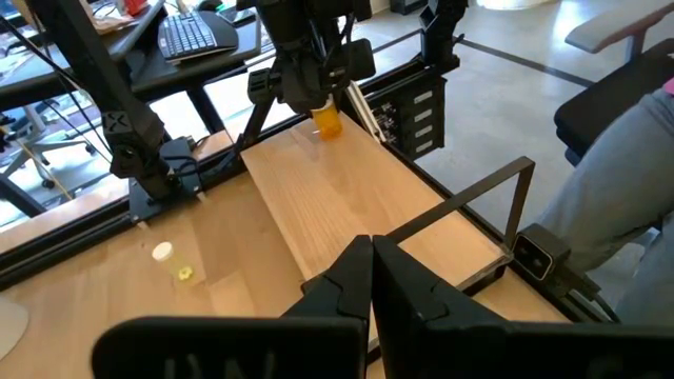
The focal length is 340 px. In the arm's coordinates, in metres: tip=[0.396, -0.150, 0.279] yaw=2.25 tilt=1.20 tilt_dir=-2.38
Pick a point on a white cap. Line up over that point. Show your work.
White cap: pixel (162, 253)
Spot straight below the gripper: below the image
Gap right in the image: about -0.294 m
Gap up in the image: about 0.209 m
Image right, in the arm's axes = (cos(yaw), sin(yaw)) = (cos(2.25), sin(2.25)) = (-0.628, 0.778)
Image up, in the arm's axes = (-sin(yaw), cos(yaw)) = (-0.778, -0.628)
Move = gap right * image right + gap up * image up = -0.294 * (-0.628, 0.778) + 0.209 * (-0.778, -0.628) = (0.022, -0.360) m
Goal = tip + move = (0.396, -0.150) + (0.022, -0.360) = (0.418, -0.510) m
Distance to move = sqrt(0.022^2 + (-0.360)^2) = 0.361 m
Lined up already (within 0.02 m)? 0.361 >= 0.02, so no
